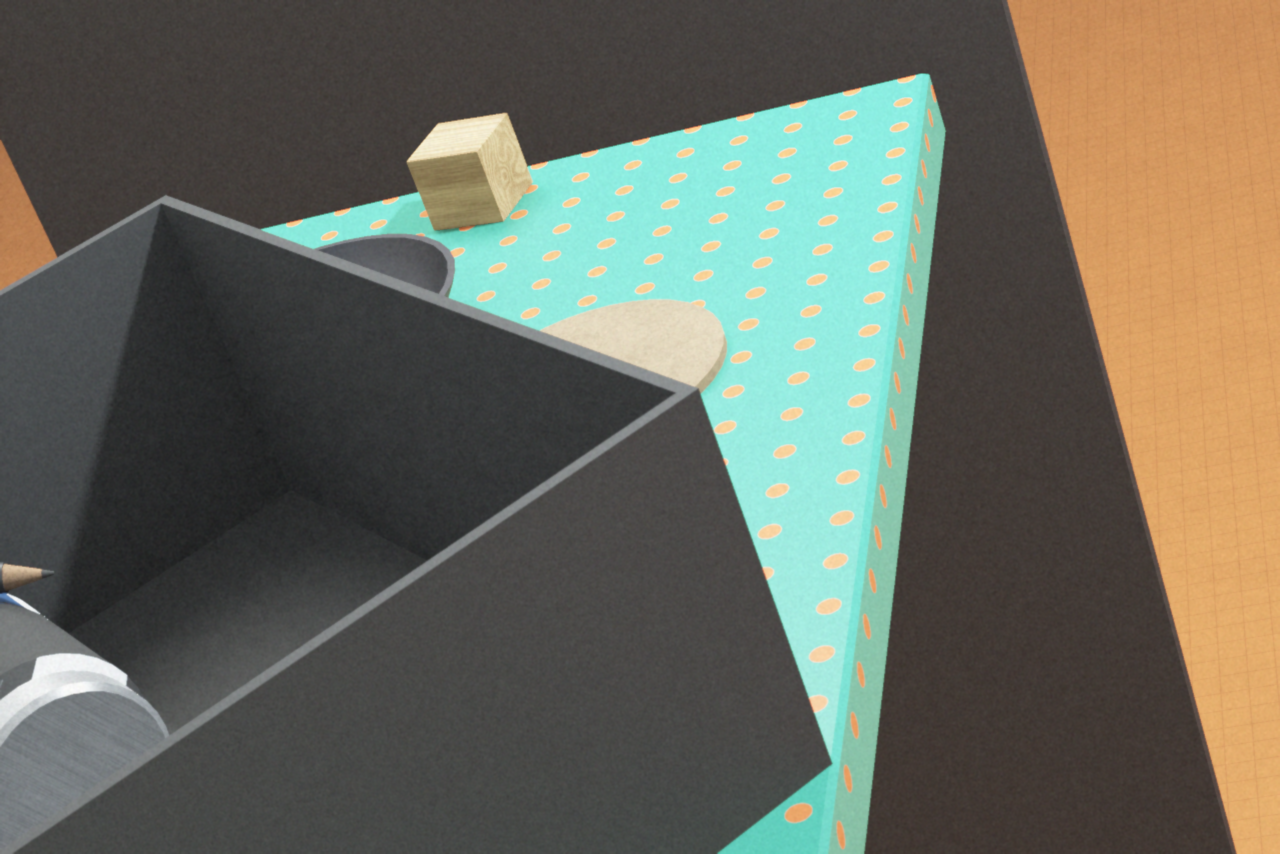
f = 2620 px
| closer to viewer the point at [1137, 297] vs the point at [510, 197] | point at [510, 197] |
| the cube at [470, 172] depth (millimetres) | 1071 |
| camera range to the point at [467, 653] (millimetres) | 621 |
